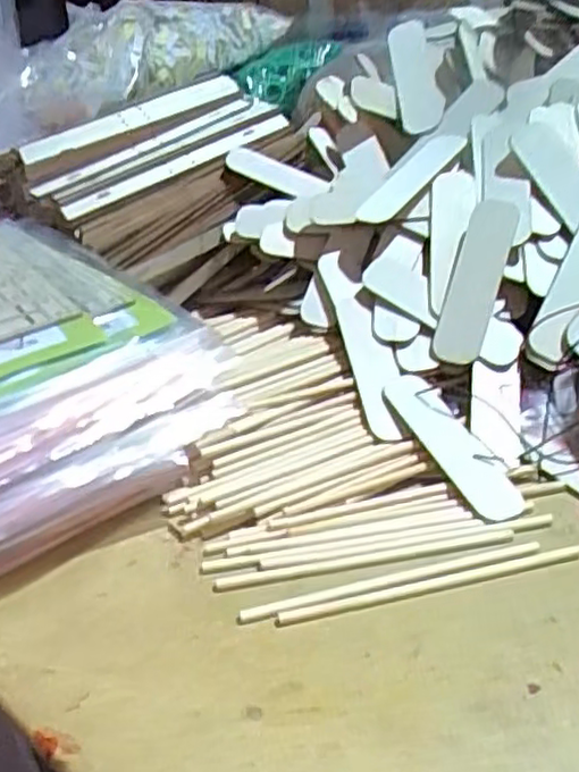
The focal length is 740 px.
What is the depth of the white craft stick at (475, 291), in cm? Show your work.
Edges: (499, 200), (451, 364)
Physical size ~ 10.5 cm
Apparent size = sqrt((499 - 451)**2 + (364 - 200)**2) = 171 px
Distance from the camera = focal length * physical size / apparent size = 740 * 10.5 / 171 = 45.4 cm
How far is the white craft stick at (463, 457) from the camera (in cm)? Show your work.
Edges: (398, 376), (513, 518)
Physical size ~ 10.2 cm
Apparent size = sqrt((513 - 398)**2 + (518 - 376)**2) = 183 px
Distance from the camera = focal length * physical size / apparent size = 740 * 10.2 / 183 = 41.2 cm
